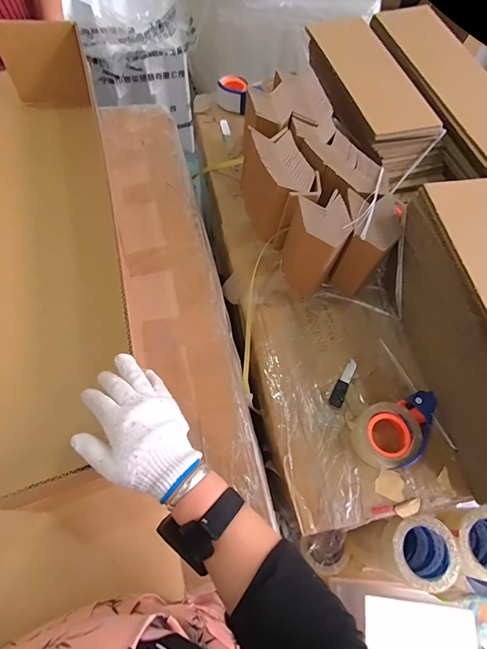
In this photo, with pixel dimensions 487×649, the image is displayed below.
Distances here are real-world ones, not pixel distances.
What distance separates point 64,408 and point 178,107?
1.617m

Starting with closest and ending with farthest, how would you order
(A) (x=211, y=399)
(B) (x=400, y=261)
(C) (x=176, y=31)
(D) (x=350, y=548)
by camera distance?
(A) (x=211, y=399) → (B) (x=400, y=261) → (D) (x=350, y=548) → (C) (x=176, y=31)

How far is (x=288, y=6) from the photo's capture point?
1.394 m

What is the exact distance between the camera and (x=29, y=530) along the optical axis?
530 mm

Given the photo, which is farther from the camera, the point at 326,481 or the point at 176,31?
the point at 176,31

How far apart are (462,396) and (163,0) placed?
5.891 feet

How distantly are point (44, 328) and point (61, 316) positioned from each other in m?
0.038

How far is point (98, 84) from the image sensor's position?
1.601m

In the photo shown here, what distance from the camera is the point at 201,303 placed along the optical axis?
0.716 m

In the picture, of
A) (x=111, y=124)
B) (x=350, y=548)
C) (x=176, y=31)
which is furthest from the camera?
(x=176, y=31)

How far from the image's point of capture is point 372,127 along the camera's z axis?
0.839 metres

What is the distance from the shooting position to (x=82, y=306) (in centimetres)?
74.0

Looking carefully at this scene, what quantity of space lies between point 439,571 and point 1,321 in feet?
2.914

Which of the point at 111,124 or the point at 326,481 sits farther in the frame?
the point at 111,124

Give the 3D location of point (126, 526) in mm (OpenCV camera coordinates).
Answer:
(-176, 303, 559)

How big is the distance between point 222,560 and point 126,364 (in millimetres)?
230

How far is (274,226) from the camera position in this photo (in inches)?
30.57

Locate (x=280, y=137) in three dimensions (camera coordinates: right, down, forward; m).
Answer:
(0.076, -0.382, 0.761)

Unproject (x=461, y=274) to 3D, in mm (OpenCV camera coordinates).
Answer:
(328, -76, 561)

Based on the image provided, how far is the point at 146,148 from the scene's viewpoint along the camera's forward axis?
0.904 metres

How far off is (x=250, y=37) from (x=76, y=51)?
100.5 cm

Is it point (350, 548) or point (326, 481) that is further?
point (350, 548)

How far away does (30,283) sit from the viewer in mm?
715
